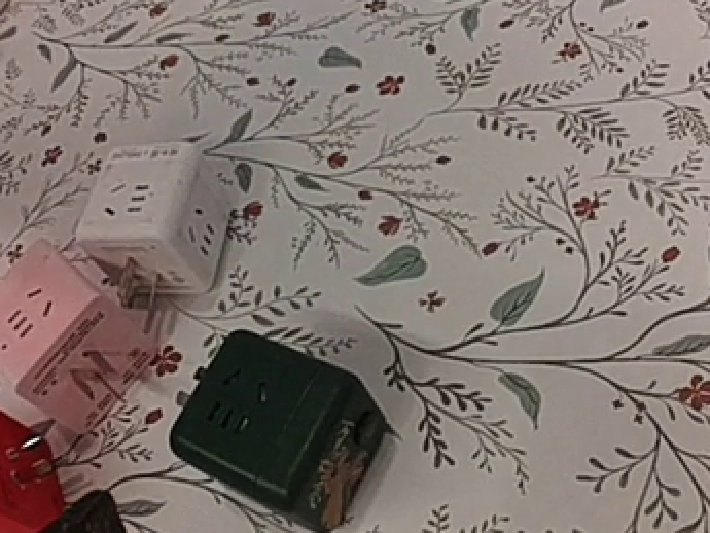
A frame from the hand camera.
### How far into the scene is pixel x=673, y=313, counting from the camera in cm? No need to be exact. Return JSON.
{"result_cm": 28}

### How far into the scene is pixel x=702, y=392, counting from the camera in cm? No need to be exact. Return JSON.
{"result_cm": 26}

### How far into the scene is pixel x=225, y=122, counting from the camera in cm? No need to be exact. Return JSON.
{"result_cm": 42}

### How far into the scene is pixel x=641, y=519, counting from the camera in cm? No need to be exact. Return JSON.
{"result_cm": 24}

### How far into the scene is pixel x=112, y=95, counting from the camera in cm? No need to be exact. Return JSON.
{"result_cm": 47}

